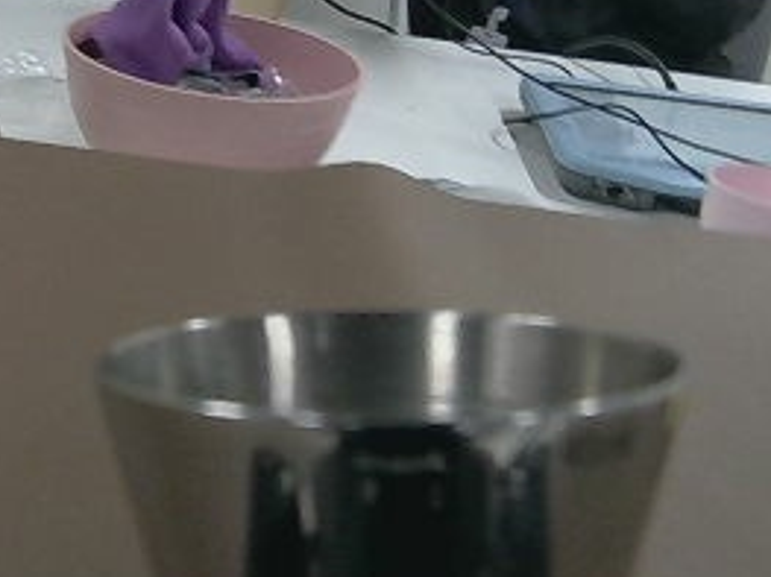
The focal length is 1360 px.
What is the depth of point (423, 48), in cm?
113.7
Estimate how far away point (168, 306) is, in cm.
49.2
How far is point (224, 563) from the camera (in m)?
0.14
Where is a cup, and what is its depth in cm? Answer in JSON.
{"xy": [391, 505], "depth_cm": 13.2}
